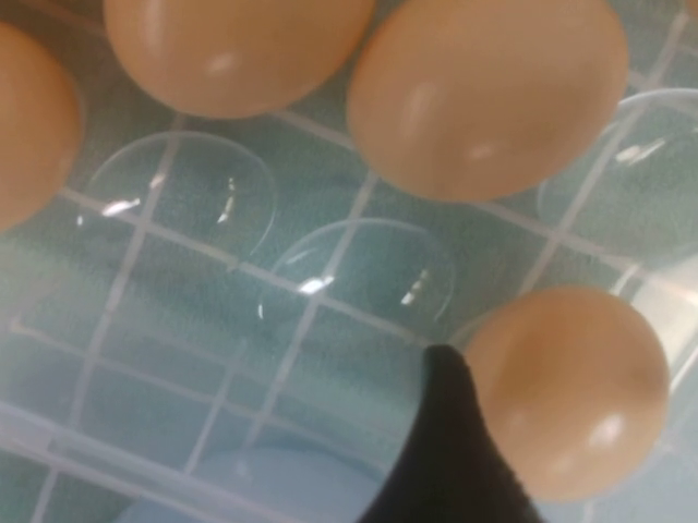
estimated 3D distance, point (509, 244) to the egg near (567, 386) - 5 centimeters.
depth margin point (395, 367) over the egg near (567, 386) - 5 centimeters.
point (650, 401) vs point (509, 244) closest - Point (650, 401).
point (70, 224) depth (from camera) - 17 centimeters.
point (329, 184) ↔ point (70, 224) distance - 7 centimeters.
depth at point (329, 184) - 16 centimeters.
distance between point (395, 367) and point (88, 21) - 11 centimeters.
